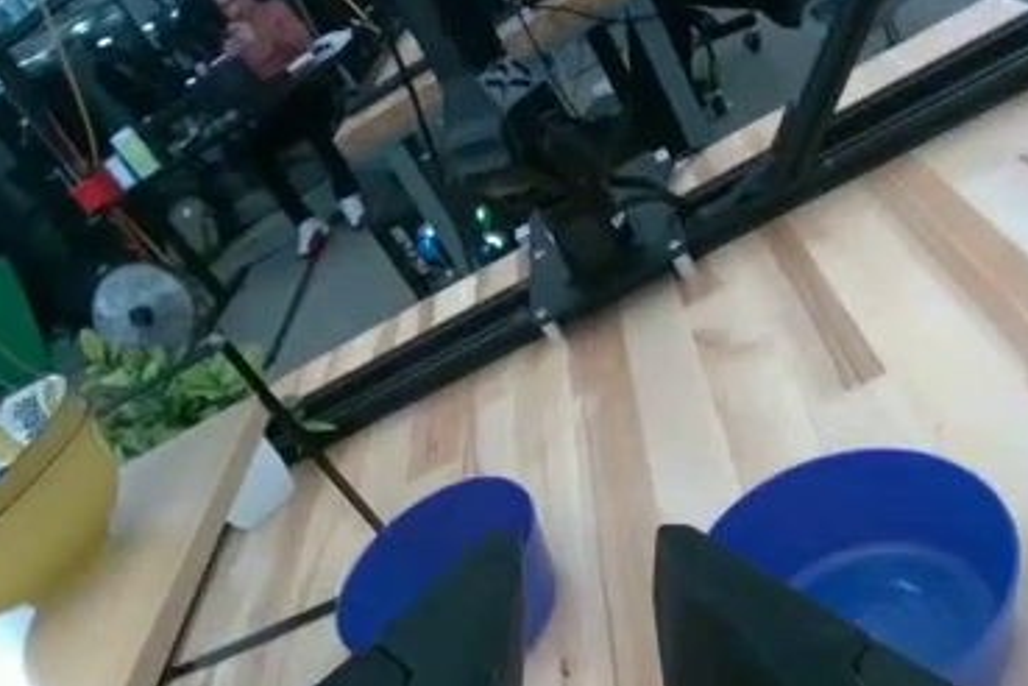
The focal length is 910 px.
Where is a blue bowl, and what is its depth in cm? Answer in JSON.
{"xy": [876, 528], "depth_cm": 36.4}
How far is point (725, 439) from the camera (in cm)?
48.1
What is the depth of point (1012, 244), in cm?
47.5
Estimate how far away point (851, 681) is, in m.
0.067
